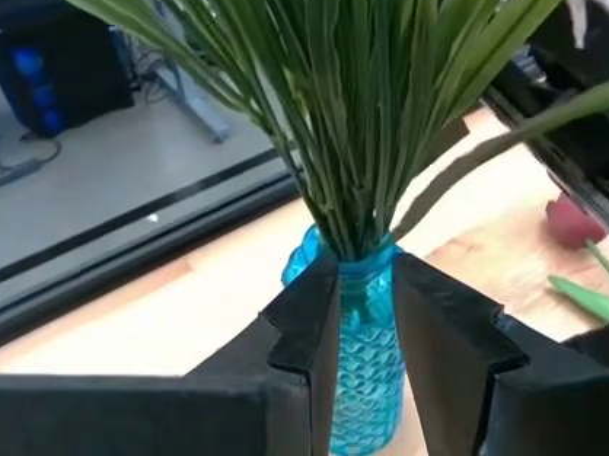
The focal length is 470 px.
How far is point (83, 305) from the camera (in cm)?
33.1
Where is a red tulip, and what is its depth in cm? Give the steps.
Location: (573, 228)
Edges: (548, 203), (586, 241)
Size in pixels = √((586 − 548)² + (241 − 203)²) = 54 px
True size ≈ 3.8 cm
Distance = focal length × true size ÷ size in pixels = 470 × 3.8 ÷ 54 = 33.1 cm
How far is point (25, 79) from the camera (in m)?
1.984
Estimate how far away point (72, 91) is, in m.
2.134
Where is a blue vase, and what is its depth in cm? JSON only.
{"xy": [373, 421], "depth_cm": 21.5}
